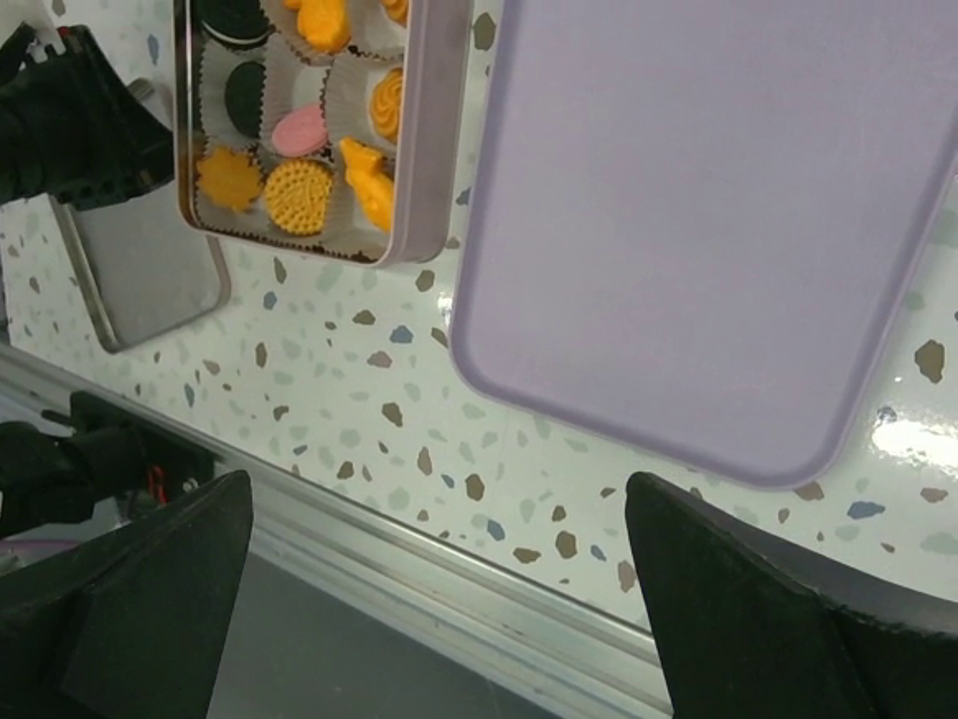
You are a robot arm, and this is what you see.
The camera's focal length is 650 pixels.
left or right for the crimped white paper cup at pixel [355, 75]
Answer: left
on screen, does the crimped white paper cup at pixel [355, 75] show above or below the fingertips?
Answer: above
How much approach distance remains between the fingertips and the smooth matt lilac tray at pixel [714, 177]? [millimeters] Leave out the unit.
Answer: 209
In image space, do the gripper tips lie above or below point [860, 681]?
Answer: above
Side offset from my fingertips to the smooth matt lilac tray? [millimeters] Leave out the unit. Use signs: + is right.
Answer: 135
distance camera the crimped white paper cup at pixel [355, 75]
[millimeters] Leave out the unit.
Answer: 389
